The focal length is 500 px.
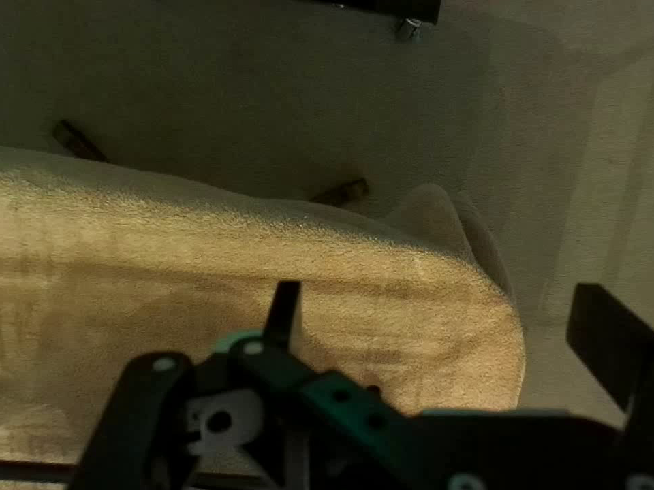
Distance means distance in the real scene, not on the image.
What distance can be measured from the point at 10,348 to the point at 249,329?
0.243m

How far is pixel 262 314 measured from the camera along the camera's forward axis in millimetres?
511

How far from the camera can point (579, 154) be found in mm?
1023

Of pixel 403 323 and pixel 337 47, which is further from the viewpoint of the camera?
pixel 337 47

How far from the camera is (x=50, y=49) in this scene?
951 mm

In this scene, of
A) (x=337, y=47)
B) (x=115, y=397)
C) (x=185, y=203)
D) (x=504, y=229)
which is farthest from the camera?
(x=504, y=229)

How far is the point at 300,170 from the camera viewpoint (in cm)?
102.6

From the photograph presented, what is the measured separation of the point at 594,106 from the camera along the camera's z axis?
99.0 centimetres

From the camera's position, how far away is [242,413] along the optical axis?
4.57 inches

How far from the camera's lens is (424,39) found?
953 millimetres

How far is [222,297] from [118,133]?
2.105ft

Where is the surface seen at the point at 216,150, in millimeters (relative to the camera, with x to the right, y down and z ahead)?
(-222, -191, 1011)

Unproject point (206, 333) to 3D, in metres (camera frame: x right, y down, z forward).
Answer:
(-0.123, 0.091, 0.516)

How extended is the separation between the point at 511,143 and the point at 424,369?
2.138 feet

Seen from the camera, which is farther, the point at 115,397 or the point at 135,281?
the point at 135,281

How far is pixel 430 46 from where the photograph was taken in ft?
3.138

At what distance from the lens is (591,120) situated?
100.0 cm

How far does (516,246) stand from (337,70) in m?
0.543

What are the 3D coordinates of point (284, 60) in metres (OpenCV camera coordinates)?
(-0.081, -0.353, 0.961)

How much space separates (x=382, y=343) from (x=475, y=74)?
669 millimetres

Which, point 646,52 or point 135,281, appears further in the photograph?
point 646,52

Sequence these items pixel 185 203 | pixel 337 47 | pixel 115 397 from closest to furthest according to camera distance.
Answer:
pixel 115 397
pixel 185 203
pixel 337 47

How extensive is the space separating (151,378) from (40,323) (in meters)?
0.480
